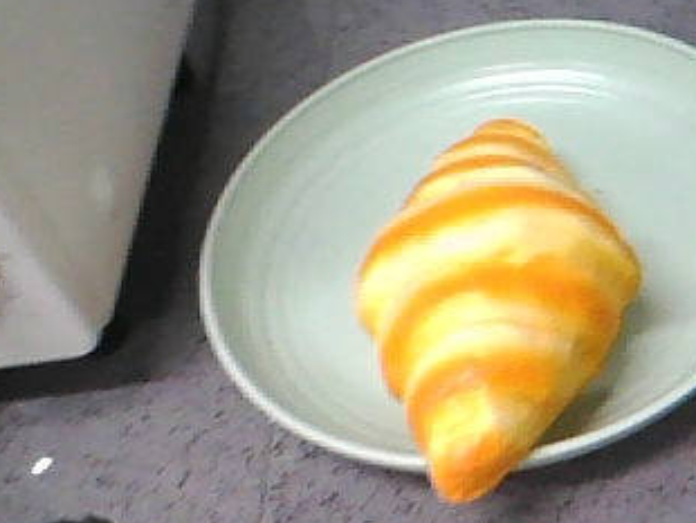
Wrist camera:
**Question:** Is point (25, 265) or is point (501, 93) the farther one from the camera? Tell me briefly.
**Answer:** Comparing how far point (25, 265) and point (501, 93) are from the camera, the farther is point (501, 93).

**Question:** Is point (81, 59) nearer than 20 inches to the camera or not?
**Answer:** Yes

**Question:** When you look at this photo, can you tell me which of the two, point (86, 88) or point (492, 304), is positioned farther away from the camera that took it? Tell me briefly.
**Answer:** Of the two, point (86, 88) and point (492, 304), the farther is point (86, 88).

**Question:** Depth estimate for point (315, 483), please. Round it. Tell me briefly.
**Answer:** The depth of point (315, 483) is 13 inches.

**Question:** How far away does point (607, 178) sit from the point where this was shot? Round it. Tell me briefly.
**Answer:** The range from the camera to point (607, 178) is 15 inches.

